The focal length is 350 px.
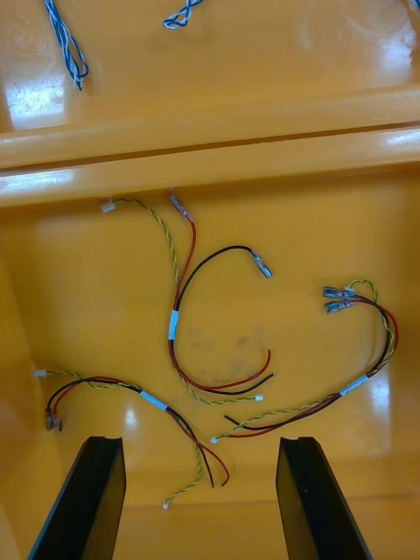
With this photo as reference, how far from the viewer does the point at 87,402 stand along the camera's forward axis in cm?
27.3

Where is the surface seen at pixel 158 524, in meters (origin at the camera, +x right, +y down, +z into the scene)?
(-0.037, 0.210, 0.293)

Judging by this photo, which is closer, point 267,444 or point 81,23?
point 81,23

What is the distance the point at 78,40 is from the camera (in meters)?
0.201

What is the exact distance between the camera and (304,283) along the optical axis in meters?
0.240

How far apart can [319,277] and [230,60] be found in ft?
0.484

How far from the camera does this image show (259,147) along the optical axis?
0.156 meters

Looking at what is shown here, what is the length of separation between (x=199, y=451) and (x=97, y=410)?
0.295 feet

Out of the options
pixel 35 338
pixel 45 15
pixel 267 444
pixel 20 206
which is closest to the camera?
pixel 20 206

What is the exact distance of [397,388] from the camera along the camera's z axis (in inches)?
10.26

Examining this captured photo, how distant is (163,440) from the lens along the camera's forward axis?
28.2 cm

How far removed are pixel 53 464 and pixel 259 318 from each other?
21.2 centimetres

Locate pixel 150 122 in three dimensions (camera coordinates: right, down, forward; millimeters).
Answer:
(-23, -71, 154)

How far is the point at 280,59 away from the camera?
0.657ft

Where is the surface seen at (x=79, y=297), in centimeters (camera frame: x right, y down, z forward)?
(-8.9, 1.3, 24.8)

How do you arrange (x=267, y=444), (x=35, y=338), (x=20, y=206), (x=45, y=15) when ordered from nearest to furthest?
(x=20, y=206) < (x=45, y=15) < (x=35, y=338) < (x=267, y=444)

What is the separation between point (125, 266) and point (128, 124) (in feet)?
0.349

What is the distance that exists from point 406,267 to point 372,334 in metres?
0.053

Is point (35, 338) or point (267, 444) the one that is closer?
point (35, 338)

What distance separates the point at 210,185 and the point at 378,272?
14.2 centimetres

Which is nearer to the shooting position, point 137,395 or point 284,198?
point 284,198

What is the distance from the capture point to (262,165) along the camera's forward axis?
0.158m

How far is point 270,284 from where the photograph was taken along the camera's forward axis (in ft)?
0.789
